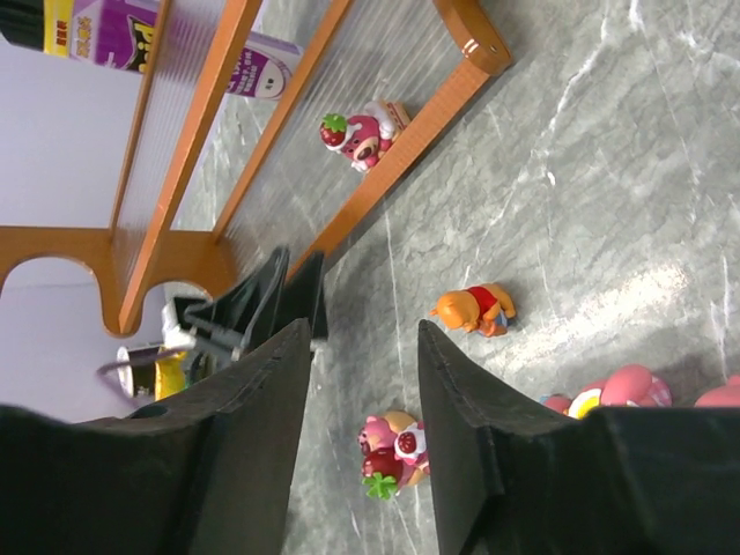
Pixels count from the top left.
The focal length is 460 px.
the strawberry at pixel (332,130) camera depth: 32.7 centimeters
the strawberry at pixel (332,130) lateral offset: 3.0 centimeters left
